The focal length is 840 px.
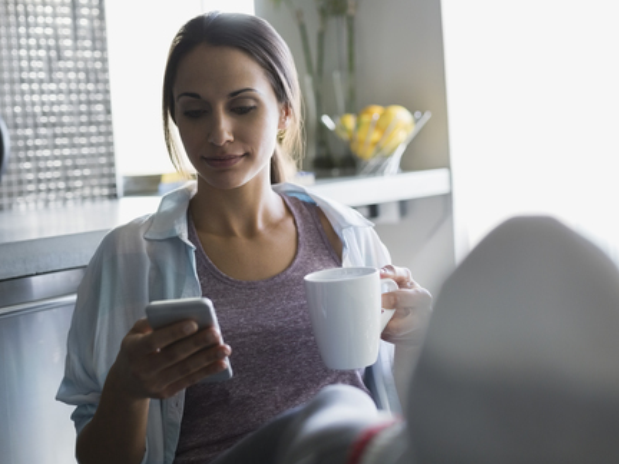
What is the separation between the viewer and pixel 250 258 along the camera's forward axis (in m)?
1.06

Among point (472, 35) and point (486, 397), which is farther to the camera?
point (472, 35)

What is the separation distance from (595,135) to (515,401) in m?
1.72

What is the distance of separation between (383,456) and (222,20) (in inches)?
27.2

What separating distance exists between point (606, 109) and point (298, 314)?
131 centimetres

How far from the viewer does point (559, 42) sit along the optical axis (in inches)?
81.9

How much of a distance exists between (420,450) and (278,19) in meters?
2.07

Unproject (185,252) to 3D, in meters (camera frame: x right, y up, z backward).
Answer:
(-0.15, -0.02, -1.01)

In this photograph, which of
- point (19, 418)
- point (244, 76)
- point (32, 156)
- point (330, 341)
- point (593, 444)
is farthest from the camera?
point (32, 156)

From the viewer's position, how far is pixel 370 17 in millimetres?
2248

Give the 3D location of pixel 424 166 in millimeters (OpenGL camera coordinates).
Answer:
(296, 167, -2150)

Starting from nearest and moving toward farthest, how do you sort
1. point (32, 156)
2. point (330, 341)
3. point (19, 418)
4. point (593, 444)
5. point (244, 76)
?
point (593, 444) → point (330, 341) → point (244, 76) → point (19, 418) → point (32, 156)

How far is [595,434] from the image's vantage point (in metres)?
0.45

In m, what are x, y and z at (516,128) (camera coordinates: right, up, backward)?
(0.53, 0.27, -2.15)

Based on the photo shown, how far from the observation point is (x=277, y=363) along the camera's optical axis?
99cm

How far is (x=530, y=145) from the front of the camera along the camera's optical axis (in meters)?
2.15

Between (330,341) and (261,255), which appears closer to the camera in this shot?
(330,341)

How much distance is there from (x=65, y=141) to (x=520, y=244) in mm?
1627

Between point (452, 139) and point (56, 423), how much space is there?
1.20 metres

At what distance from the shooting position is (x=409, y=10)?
2139mm

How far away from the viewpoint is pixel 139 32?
2.08 metres

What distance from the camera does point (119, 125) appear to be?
80.5 inches

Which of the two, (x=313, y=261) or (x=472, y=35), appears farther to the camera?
(x=472, y=35)
